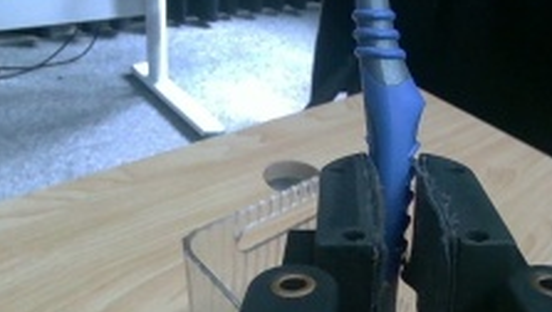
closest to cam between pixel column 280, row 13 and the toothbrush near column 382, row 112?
the toothbrush near column 382, row 112
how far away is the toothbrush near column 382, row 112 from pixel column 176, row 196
33.1 cm
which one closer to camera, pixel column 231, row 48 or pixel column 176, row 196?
pixel column 176, row 196
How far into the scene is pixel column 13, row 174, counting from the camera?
143.0 cm
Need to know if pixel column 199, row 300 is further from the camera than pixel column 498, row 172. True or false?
false
